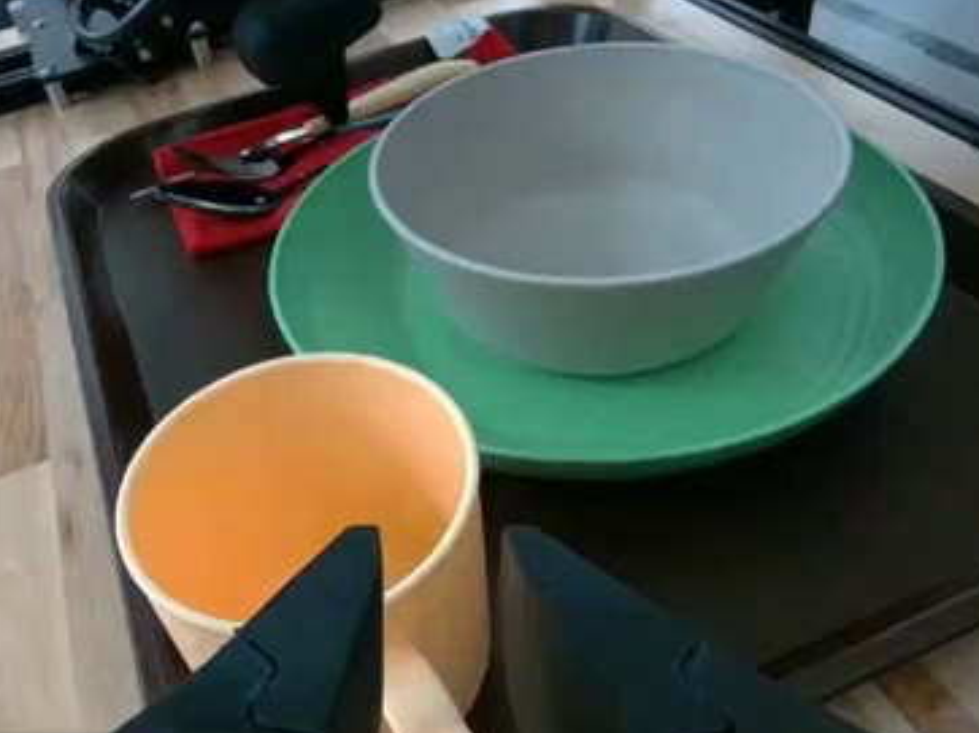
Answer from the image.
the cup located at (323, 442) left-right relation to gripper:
left
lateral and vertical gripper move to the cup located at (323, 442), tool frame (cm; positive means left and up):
2.5, -3.5
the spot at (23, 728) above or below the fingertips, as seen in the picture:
below
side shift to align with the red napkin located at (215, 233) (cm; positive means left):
9.4
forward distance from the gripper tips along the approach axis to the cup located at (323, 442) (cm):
13.6
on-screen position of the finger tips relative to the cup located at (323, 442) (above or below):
below
